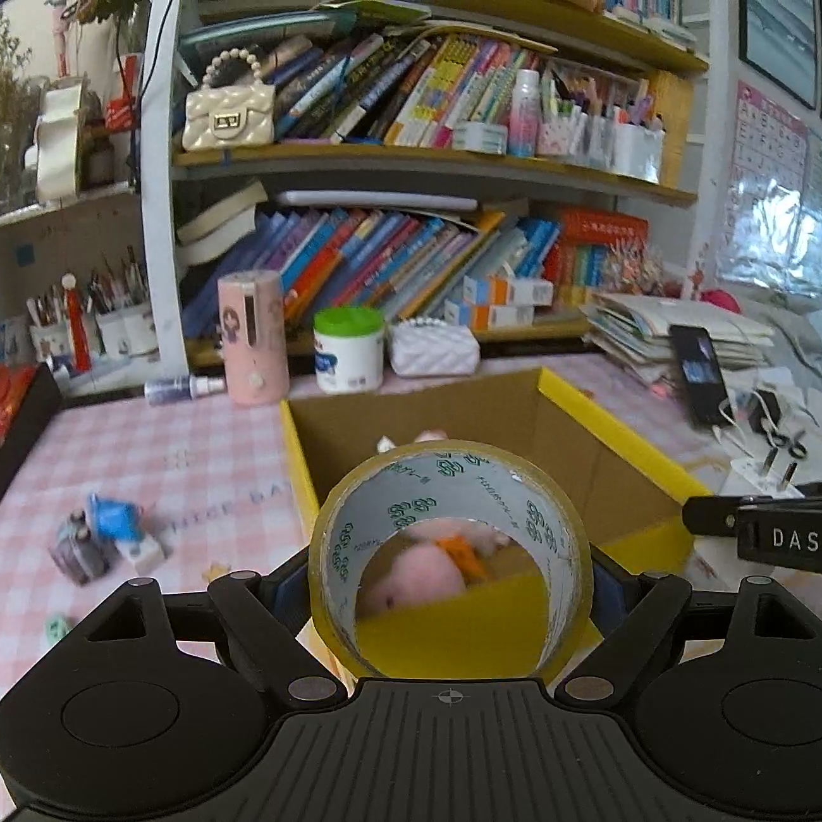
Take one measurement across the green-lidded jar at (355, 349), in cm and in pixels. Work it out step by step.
Real span ≈ 9.2 cm
Opposite edges: (314, 349), (384, 349)
Span in pixels = 384 - 314 = 70 px
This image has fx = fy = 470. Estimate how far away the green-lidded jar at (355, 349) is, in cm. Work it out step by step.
Distance from the camera = focal length * real span / span in pixels = 470 * 9.2 / 70 = 61.8 cm
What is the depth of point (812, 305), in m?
1.470
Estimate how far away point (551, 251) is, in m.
0.827
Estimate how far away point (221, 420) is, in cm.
54.6
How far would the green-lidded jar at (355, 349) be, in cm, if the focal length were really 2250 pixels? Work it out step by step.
Distance from the camera = focal length * real span / span in pixels = 2250 * 9.2 / 70 = 295.7 cm
